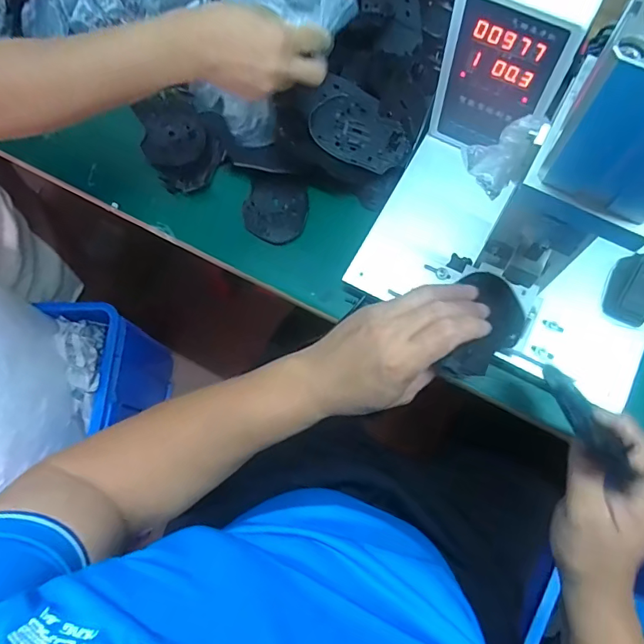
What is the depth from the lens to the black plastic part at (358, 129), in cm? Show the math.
Edges: (315, 108), (403, 162)
Actual size across the view ~ 11.7 cm
Apparent size = sqrt((403 - 315)**2 + (162 - 108)**2) = 103 px
Focal length ~ 460 px
Depth = focal length * actual size / apparent size = 460 * 11.7 / 103 = 52.3 cm
